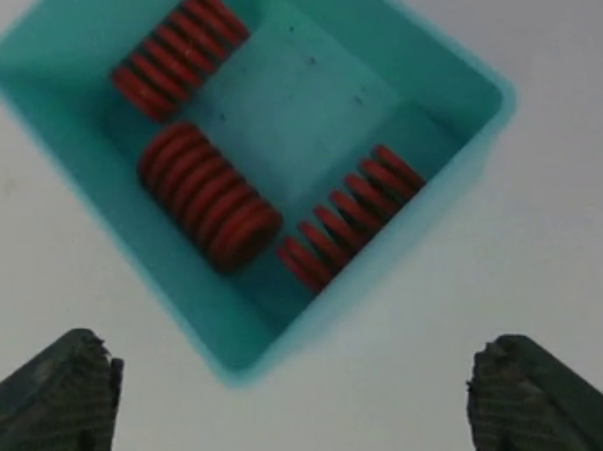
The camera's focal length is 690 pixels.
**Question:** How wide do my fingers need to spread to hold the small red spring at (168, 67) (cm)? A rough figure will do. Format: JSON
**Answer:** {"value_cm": 3}

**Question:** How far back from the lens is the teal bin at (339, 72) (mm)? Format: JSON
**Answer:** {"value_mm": 270}

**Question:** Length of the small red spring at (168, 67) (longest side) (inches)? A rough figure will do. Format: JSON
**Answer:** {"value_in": 2}

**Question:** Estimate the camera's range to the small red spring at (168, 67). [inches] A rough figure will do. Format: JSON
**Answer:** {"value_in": 11}

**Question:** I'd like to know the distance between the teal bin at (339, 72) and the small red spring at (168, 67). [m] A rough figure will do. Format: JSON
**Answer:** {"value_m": 0.07}

